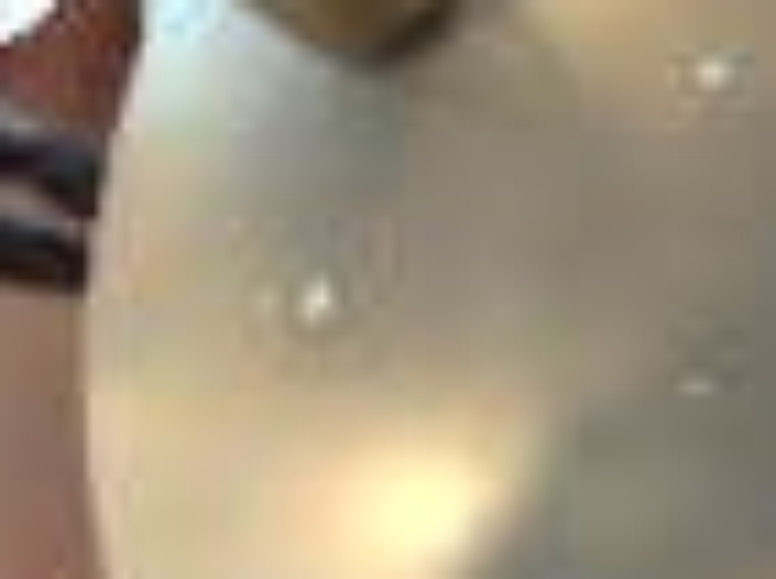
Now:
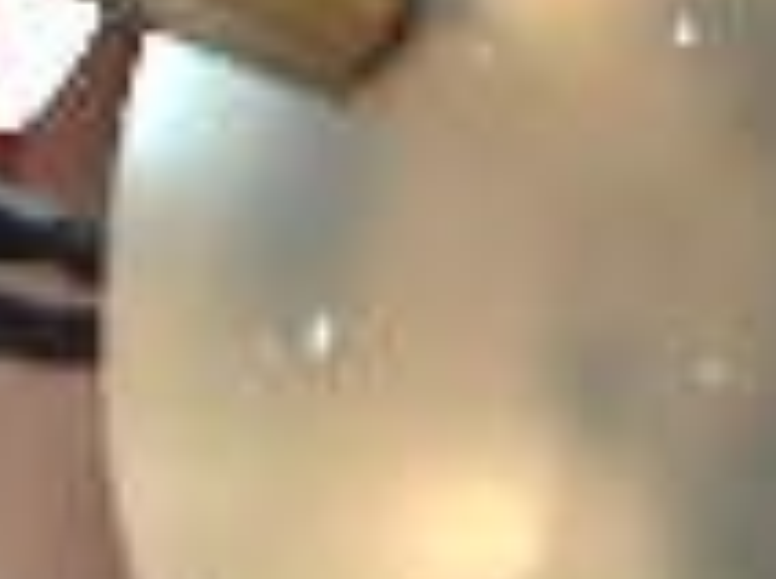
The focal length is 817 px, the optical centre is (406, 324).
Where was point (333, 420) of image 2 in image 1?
[317, 383]
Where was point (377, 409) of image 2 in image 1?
[361, 378]
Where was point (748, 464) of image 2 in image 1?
[711, 477]
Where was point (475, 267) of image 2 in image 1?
[475, 255]
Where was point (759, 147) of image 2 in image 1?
[764, 185]
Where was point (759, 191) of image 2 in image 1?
[758, 226]
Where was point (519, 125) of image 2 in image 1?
[537, 126]
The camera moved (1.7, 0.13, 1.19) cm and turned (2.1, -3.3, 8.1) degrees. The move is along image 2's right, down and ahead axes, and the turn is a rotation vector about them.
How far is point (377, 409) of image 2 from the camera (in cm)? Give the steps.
In image 1: (361, 378)
Lens distortion: small
With the camera's turn undone = (361, 378) rotated by (-2.1, 3.3, -8.1) degrees = (418, 410)
Shift in x = 418 - 377 = 41 px
Pixels from centre = 418 - 406 = 12 px
Depth = (focal length * move right - pixels from centre * move ahead) / shift = (817 * 1.7 - 12 * 1.19) / 41 = (1388.9 - 14.28) / 41 = 1374.62 / 41 = 33.5 cm
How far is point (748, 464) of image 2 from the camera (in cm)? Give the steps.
In image 1: (711, 477)
Lens distortion: too large to triangulate
Depth by eye ≈ 23.7 cm
